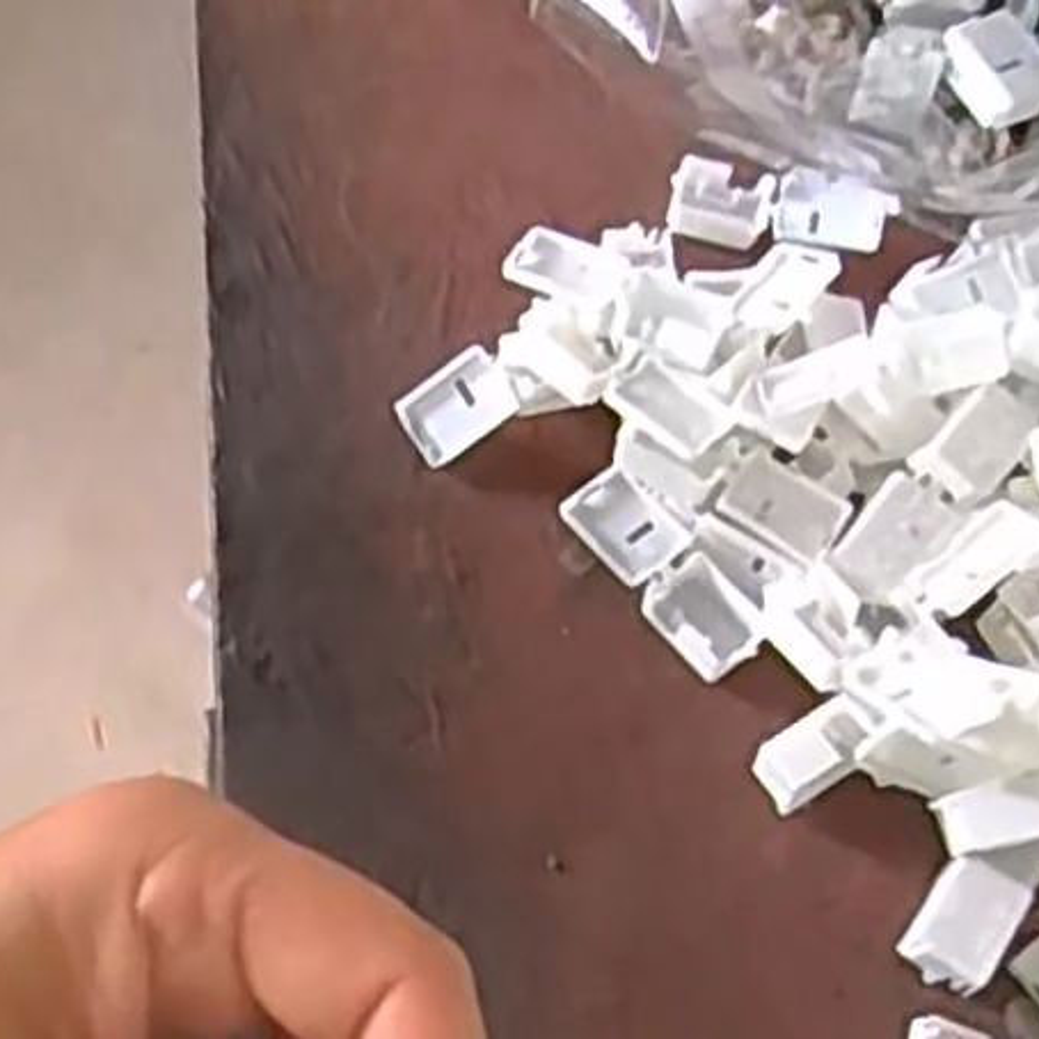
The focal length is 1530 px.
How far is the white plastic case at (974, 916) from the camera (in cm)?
33.2
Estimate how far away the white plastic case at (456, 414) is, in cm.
38.3
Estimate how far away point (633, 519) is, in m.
0.367
